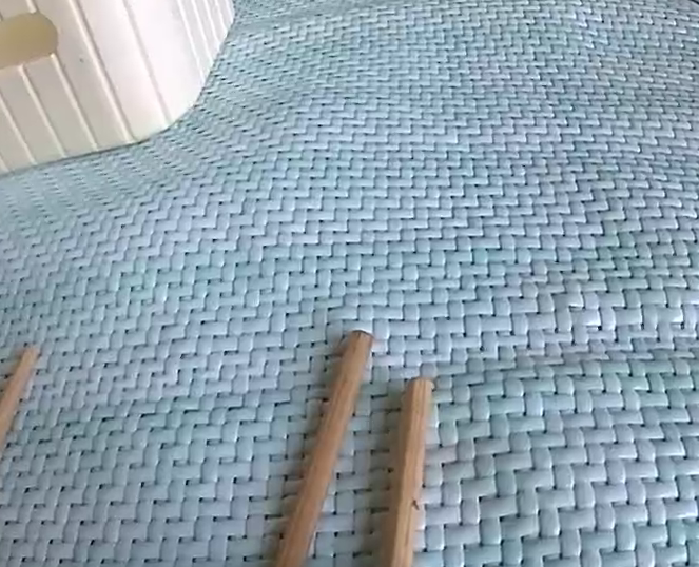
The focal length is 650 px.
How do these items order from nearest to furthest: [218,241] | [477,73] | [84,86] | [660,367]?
[660,367], [218,241], [84,86], [477,73]

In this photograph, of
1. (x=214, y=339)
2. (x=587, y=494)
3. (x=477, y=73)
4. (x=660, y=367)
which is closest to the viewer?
(x=587, y=494)

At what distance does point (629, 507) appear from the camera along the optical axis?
0.12m

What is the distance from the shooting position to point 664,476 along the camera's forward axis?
5.01 inches

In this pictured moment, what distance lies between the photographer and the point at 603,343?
6.18 inches

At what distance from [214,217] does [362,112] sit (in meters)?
0.07

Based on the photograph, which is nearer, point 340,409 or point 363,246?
point 340,409

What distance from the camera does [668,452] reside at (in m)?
0.13

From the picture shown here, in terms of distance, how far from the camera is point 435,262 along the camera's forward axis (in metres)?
0.18

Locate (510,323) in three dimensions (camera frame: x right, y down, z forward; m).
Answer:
(0.041, 0.009, 0.163)

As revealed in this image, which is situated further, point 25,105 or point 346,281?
point 25,105

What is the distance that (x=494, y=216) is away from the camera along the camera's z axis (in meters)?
0.19

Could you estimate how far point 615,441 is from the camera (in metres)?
0.14

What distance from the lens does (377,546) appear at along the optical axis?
12.7 cm

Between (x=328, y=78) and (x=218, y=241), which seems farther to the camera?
(x=328, y=78)

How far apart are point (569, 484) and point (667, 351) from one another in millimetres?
49

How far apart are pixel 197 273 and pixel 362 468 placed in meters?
0.08

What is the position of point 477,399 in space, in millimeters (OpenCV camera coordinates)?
(30, 27, 147)

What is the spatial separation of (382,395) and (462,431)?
2.1 cm

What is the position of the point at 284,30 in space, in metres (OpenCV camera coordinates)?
(-0.031, -0.120, 0.287)

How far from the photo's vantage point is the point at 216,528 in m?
0.13

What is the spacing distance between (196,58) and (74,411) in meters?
0.15
